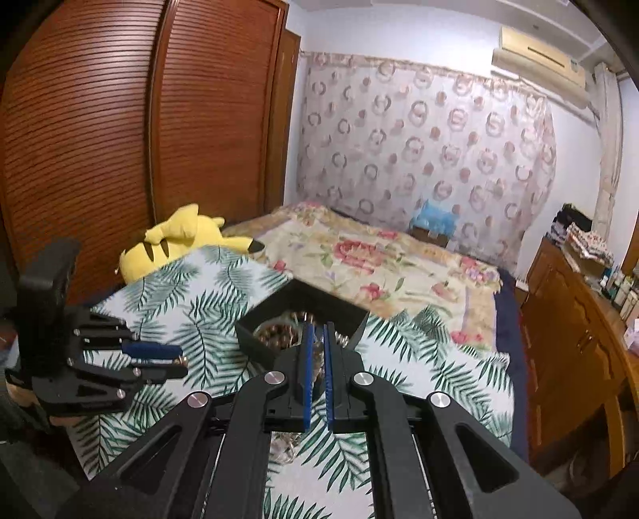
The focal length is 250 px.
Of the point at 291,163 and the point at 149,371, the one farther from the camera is the point at 291,163.
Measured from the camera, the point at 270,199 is 1559 mm away.
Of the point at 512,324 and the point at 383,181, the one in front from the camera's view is the point at 512,324.
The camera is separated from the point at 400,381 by 294 mm.
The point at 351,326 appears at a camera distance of 344 mm.
